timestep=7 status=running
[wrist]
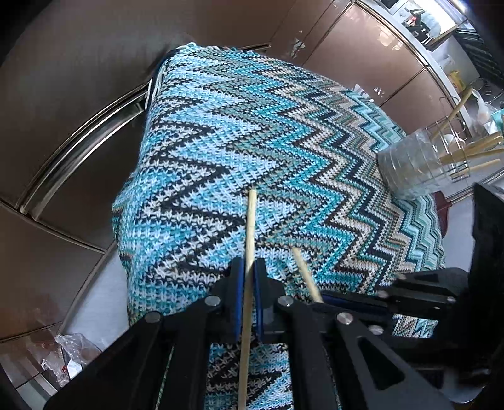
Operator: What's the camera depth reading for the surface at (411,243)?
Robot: 0.216 metres
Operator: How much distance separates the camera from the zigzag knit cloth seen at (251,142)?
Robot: 0.155 metres
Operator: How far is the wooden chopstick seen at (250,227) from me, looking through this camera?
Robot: 0.128 metres
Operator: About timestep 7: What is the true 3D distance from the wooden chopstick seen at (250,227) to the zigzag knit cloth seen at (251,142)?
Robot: 0.074 metres
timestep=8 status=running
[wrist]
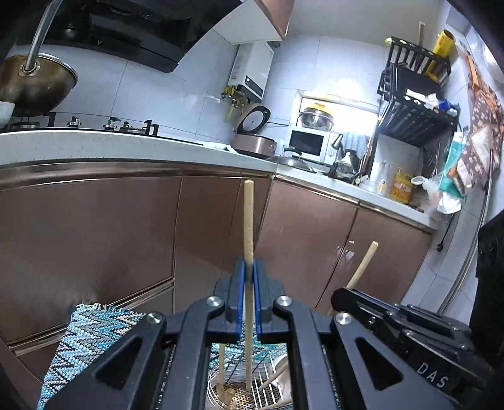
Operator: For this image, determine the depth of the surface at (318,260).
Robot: 0.921 metres
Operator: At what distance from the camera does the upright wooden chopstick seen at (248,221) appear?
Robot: 0.130 metres
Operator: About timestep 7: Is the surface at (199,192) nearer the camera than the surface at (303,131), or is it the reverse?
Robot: the surface at (199,192)
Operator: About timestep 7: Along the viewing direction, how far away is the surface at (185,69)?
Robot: 0.157 metres
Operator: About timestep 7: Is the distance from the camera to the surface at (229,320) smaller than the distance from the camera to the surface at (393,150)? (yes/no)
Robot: yes
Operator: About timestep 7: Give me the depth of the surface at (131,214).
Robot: 0.115 metres
